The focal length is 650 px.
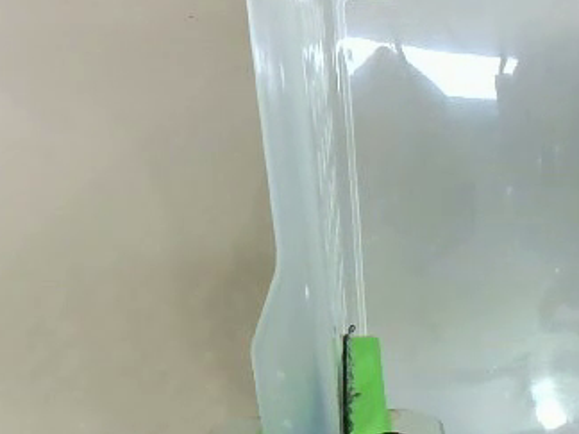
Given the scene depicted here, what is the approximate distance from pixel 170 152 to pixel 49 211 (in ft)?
0.158

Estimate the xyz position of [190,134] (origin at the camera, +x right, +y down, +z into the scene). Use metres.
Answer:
(-0.030, -0.025, 0.191)

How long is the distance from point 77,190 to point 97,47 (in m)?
0.046

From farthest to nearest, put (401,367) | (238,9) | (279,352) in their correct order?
(401,367) → (238,9) → (279,352)

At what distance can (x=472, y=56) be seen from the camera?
0.560 ft

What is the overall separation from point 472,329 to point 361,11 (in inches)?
4.12

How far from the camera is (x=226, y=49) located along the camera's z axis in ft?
0.597

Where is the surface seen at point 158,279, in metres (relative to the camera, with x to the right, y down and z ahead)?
(-0.043, 0.021, 0.209)

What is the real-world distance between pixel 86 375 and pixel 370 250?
0.375 ft

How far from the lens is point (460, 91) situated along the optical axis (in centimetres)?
17.5

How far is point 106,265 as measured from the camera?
0.209 metres

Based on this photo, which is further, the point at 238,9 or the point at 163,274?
the point at 163,274

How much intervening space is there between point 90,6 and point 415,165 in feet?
0.354

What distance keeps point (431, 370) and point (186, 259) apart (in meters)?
0.088

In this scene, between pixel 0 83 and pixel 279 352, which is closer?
pixel 279 352

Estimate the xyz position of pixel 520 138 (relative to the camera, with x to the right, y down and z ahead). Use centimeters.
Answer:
(6.7, -2.3, 17.9)

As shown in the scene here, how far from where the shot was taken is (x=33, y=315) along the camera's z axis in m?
0.219

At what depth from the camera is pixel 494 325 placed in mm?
199

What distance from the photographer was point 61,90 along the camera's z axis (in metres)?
0.191

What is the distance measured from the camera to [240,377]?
217 millimetres

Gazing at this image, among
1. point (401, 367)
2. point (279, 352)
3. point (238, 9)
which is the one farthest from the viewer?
point (401, 367)

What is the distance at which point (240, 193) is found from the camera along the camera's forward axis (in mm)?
196

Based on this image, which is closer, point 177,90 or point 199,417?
point 177,90
